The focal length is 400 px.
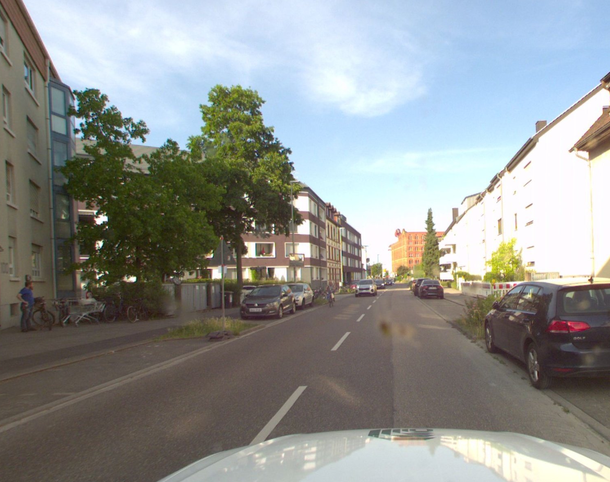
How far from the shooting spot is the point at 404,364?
668 centimetres

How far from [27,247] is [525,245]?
89.1 feet

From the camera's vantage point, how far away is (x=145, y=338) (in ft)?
40.8

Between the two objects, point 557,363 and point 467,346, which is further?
point 467,346

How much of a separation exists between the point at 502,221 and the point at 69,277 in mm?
28336

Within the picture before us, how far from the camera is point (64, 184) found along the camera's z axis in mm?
24547

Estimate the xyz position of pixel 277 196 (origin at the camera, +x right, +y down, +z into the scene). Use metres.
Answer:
(-1.76, -3.36, 33.12)

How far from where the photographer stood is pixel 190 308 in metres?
22.9

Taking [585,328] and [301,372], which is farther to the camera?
[301,372]

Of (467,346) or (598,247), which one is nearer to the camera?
(467,346)

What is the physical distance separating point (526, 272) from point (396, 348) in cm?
1835

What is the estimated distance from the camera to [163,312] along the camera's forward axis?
19.3 meters

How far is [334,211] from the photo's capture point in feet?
226

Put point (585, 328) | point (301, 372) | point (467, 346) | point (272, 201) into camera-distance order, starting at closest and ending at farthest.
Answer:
1. point (585, 328)
2. point (301, 372)
3. point (467, 346)
4. point (272, 201)

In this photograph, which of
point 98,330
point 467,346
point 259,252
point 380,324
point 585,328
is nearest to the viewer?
point 585,328

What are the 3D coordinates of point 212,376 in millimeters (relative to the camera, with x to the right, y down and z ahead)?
(-1465, 2248, 6978)

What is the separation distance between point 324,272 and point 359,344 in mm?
52148

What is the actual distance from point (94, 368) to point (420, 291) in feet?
76.6

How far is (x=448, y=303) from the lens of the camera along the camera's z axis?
22.8 meters

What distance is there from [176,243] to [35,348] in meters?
11.1

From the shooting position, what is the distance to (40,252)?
876 inches

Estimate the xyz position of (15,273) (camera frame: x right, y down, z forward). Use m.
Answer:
(-10.80, 1.36, 18.32)

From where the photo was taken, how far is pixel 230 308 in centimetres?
2512
